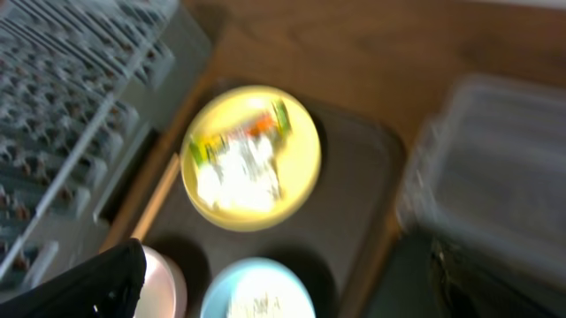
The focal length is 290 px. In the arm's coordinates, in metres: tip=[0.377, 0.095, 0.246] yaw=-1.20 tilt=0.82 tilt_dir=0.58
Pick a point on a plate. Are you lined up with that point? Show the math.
Plate: pixel (242, 102)
Where the gripper would land if lowered vertically: (330, 266)
Offset right in the image: about -0.106 m
Offset up in the image: about 0.213 m
Image right, in the arm's axes = (cos(yaw), sin(yaw)) = (cos(-1.20), sin(-1.20)) = (0.362, -0.932)
Image up, in the arm's axes = (-sin(yaw), cos(yaw)) = (0.932, 0.362)
Move = offset right * image right + offset up * image up = -0.106 * (0.362, -0.932) + 0.213 * (0.932, 0.362) = (0.160, 0.176) m
Target = tip + move = (0.377, 0.095) + (0.160, 0.176) = (0.537, 0.271) m
Length of the move = sqrt(0.160^2 + 0.176^2) = 0.238 m
Lined up (within 0.02 m)? 0.238 >= 0.02, so no
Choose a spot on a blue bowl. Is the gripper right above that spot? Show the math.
Blue bowl: pixel (256, 275)
Where the gripper would land if lowered vertically: (330, 266)
Offset right in the image: about -0.082 m
Offset up in the image: about -0.009 m
Image right, in the arm's axes = (cos(yaw), sin(yaw)) = (cos(-1.20), sin(-1.20)) = (0.362, -0.932)
Image up, in the arm's axes = (-sin(yaw), cos(yaw)) = (0.932, 0.362)
Move = offset right * image right + offset up * image up = -0.082 * (0.362, -0.932) + (-0.009) * (0.932, 0.362) = (-0.038, 0.073) m
Target = tip + move = (0.377, 0.095) + (-0.038, 0.073) = (0.339, 0.168) m
Length of the move = sqrt((-0.038)^2 + 0.073^2) = 0.082 m
Lined up (within 0.02 m)? 0.082 >= 0.02, so no
